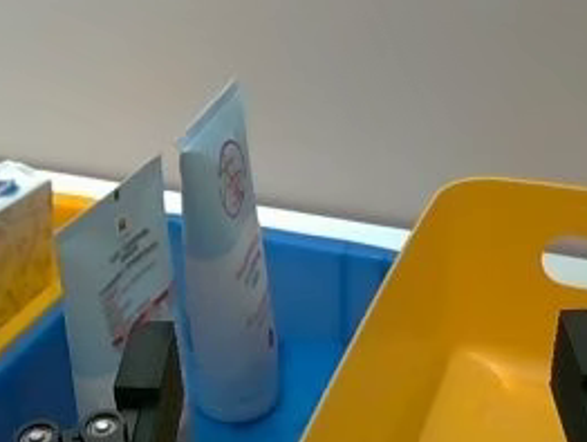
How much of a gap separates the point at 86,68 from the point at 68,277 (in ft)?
1.246

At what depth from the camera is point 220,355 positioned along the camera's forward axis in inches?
17.08

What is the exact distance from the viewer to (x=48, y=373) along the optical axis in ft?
1.393

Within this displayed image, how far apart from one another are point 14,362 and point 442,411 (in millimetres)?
212

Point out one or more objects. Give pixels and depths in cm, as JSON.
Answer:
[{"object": "large yellow bin", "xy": [462, 425], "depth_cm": 44.4}]

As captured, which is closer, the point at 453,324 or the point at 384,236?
the point at 453,324

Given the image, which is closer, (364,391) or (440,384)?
(364,391)

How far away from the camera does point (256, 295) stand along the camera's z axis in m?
0.430

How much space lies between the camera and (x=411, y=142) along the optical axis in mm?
592

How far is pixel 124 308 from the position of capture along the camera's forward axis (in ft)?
1.115

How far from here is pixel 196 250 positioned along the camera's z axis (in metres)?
0.406

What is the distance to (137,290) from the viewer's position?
0.347 metres

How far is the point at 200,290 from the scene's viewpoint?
416 millimetres

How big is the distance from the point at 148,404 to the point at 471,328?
345 mm

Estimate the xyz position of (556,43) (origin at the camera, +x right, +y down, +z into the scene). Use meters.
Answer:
(0.157, -0.105, 0.520)

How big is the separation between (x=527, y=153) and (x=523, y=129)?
0.017 m

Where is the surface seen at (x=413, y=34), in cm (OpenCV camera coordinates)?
(7.5, -11.6, 55.2)

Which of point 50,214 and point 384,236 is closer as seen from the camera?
point 50,214
